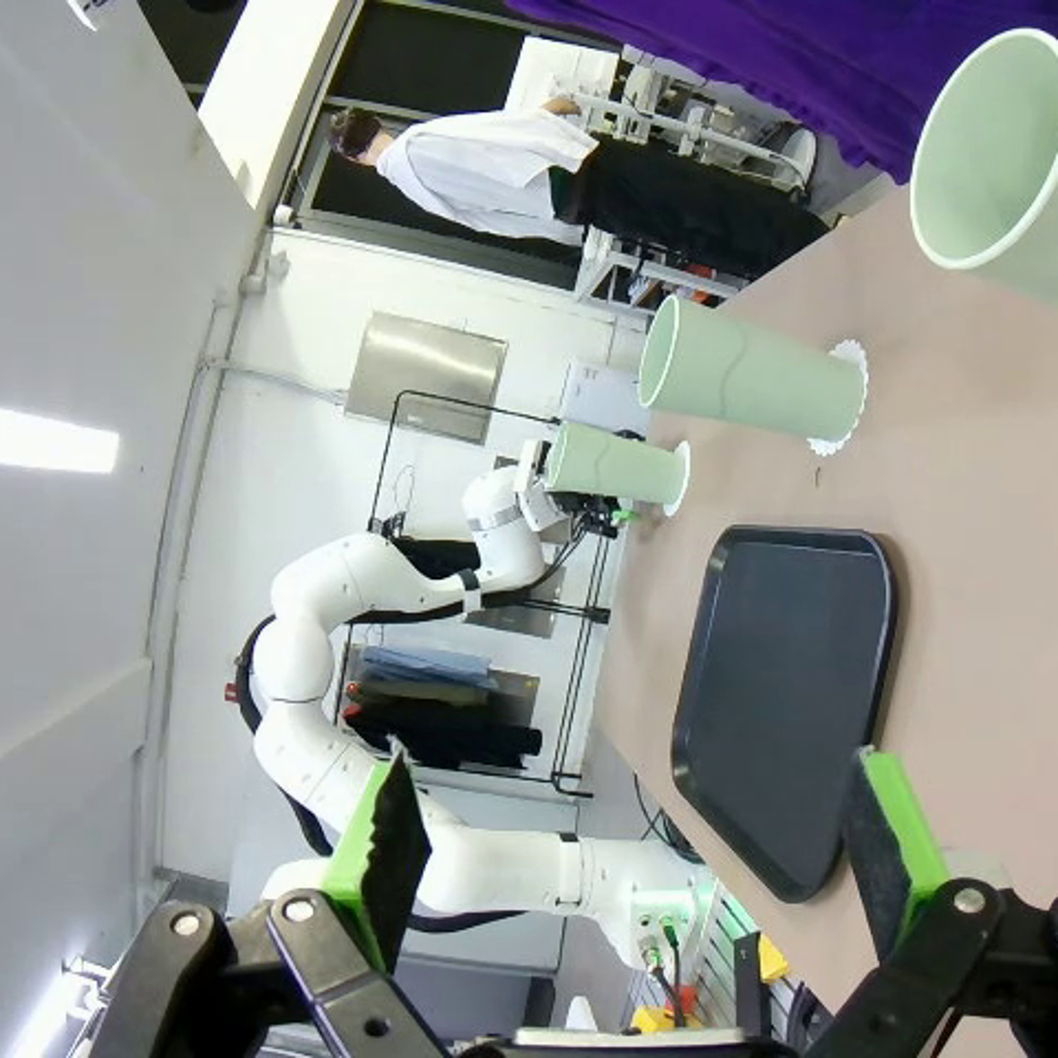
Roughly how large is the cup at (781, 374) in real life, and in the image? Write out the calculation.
Actual size ~ 17.6 cm
Opposite edges: (644, 349), (865, 390)
Apparent size = sqrt((865 - 644)**2 + (390 - 349)**2) = 225 px
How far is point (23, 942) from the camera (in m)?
2.577
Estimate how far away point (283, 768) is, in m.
0.935
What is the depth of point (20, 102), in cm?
174.6
